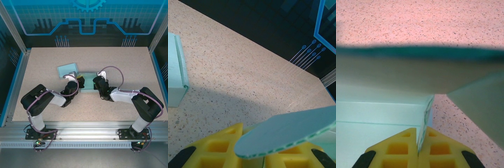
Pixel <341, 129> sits eighteen centimetres from the camera.
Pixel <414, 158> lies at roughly six centimetres from the camera.
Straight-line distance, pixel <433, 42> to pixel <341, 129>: twenty centimetres.
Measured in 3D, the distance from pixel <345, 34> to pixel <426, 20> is sixteen centimetres.
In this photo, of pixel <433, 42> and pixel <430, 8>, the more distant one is pixel <430, 8>.
